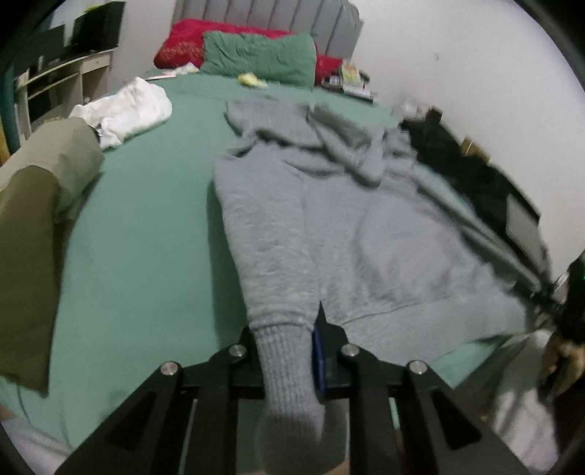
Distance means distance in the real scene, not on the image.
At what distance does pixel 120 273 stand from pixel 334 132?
1.413ft

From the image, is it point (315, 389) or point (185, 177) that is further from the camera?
point (185, 177)

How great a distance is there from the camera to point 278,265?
0.404 ft

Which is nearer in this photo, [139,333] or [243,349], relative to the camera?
[243,349]

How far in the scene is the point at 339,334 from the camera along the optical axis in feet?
0.291

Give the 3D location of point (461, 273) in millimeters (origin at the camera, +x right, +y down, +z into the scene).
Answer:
(236, 34, 246)

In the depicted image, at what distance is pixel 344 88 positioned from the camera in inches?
43.22

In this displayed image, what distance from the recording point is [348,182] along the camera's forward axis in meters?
0.320

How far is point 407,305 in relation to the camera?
0.192m

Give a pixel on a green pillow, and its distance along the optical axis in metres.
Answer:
(259, 59), 0.853 metres

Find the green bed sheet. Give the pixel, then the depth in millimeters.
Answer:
(146,227), 208 millimeters

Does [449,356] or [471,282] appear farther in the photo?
[471,282]

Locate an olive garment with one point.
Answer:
[40, 219]

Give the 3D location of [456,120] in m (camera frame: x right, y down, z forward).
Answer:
(1.741, -1.365, 1.603)

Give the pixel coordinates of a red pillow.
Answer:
(186, 40)

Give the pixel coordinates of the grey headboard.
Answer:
[270,14]

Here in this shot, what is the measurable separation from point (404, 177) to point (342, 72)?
1275 millimetres

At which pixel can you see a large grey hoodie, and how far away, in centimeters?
(365,227), 26.0 centimeters

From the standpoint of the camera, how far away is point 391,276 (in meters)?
0.211

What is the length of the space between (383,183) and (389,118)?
1001mm

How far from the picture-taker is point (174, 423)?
0.047 m

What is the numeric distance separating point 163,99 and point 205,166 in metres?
0.307

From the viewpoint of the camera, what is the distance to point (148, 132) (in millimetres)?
344
